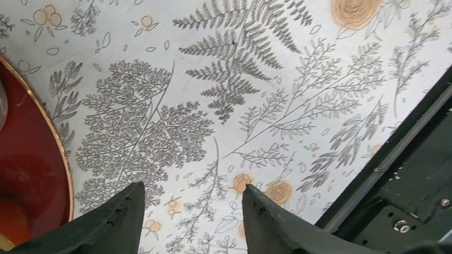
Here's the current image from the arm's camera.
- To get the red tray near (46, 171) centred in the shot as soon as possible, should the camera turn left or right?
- Left
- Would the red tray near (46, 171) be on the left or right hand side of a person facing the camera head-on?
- Right
